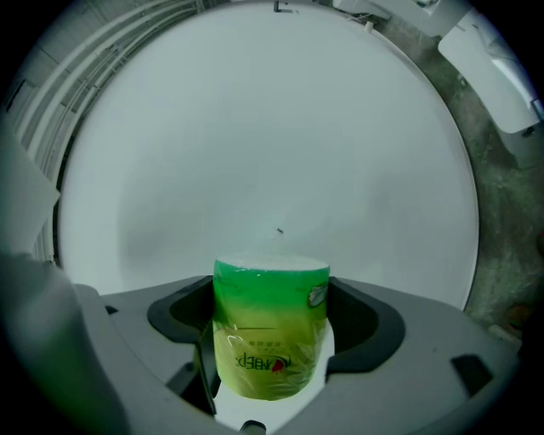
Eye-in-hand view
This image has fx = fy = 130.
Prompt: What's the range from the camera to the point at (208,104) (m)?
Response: Roughly 0.178 meters

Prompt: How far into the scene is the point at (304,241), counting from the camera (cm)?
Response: Roughly 16.1 centimeters

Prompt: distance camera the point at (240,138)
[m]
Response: Roughly 0.171 meters

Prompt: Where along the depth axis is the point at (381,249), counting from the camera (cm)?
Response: Roughly 15.5 centimeters

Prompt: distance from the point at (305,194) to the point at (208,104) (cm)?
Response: Roughly 24.0 centimeters

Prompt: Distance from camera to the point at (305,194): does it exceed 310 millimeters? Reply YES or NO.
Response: NO

